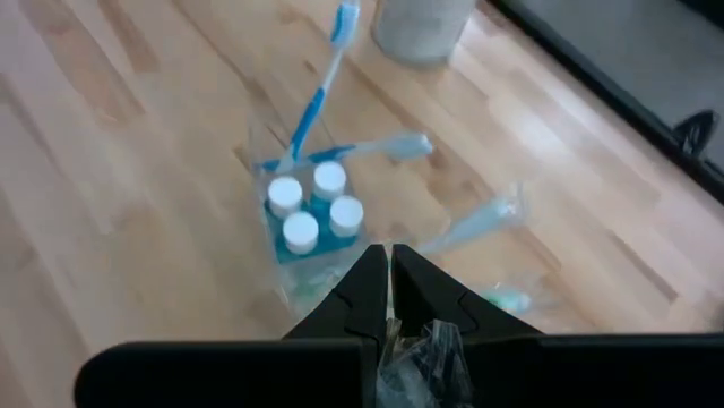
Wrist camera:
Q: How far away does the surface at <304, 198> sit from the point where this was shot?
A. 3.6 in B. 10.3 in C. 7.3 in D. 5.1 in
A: B
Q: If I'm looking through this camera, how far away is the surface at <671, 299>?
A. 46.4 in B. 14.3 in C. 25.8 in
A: B
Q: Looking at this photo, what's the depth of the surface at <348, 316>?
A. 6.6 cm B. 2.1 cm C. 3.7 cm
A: A
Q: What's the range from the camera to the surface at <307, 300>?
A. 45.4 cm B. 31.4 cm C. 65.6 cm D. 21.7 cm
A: B
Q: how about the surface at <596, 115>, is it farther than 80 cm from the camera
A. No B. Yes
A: A
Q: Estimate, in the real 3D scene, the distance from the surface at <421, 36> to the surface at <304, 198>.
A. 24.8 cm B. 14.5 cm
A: A
